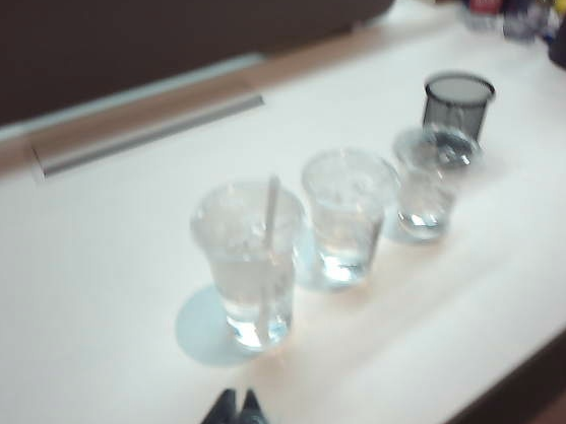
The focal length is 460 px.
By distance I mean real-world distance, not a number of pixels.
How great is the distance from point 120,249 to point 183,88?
405 mm

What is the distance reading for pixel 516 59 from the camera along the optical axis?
90.9 centimetres

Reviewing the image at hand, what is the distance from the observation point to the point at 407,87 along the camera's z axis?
839mm

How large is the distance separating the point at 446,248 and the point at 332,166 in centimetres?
18.6

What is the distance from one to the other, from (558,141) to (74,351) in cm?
71.1

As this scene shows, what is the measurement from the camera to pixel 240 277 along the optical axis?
36.8cm

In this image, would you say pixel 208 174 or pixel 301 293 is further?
pixel 208 174

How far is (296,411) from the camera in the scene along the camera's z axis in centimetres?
40.4

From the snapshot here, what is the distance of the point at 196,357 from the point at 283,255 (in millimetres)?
158

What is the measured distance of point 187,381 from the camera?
0.429 meters

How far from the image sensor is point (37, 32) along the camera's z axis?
68.2cm

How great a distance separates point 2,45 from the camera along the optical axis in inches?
26.25

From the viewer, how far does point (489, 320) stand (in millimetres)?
468

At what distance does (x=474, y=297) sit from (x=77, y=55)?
0.669 metres

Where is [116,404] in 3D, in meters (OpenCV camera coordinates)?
(-0.150, 0.174, 0.414)

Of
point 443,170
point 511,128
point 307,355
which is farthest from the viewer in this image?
point 511,128

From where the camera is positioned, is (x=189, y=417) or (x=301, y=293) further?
(x=301, y=293)

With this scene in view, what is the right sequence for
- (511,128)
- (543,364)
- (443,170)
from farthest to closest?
1. (543,364)
2. (511,128)
3. (443,170)

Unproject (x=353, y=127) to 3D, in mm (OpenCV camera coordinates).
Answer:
(113, -137, 747)

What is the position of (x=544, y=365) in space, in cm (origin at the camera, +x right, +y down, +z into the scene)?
(70.4, 41.6, 123.9)

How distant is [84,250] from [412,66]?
2.222 feet

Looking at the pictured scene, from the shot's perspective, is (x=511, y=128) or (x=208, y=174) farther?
(x=511, y=128)

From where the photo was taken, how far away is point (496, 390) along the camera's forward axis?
42.5cm
